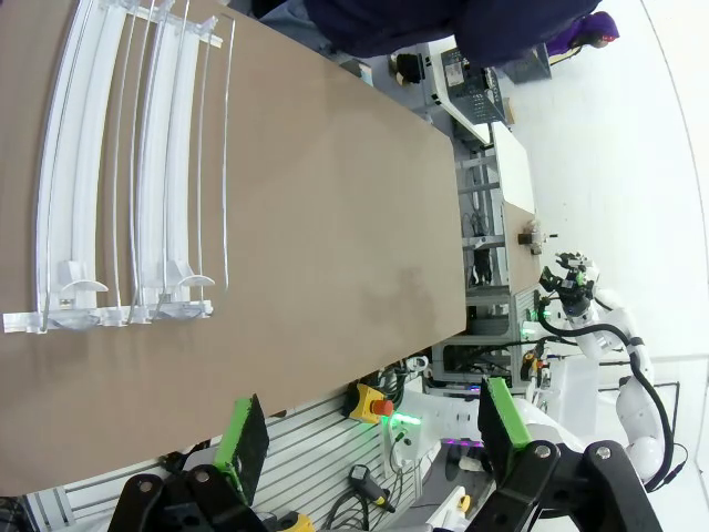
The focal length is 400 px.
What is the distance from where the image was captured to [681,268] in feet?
10.61

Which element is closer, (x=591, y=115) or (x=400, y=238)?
(x=400, y=238)

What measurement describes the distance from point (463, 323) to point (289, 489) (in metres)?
0.70

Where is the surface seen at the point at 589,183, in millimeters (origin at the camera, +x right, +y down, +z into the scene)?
(2414, -1092, 3702)

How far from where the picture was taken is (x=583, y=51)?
11.548 feet

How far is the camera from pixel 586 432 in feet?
7.06

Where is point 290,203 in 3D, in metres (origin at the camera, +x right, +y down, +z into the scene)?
(-0.108, -0.124, 0.586)

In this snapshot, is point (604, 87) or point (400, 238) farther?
point (604, 87)

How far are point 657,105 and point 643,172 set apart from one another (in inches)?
31.42

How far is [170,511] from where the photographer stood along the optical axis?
88 mm

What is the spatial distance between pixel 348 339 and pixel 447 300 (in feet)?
1.51

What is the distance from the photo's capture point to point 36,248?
0.28 meters

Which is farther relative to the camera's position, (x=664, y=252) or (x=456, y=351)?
(x=664, y=252)

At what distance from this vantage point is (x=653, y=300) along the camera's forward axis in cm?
344.5

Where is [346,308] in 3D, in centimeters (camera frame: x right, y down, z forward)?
(-2.9, 3.9, 69.4)

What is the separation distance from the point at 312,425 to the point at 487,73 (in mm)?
1208

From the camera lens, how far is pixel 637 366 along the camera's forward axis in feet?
2.69

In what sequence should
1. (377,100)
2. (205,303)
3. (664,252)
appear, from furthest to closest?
(664,252) → (377,100) → (205,303)

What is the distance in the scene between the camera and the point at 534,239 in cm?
284.7

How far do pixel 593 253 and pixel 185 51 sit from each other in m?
4.30

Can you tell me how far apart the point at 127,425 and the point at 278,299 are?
0.891 feet

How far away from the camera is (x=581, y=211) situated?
12.449 feet

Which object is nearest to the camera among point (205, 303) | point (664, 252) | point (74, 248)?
point (74, 248)
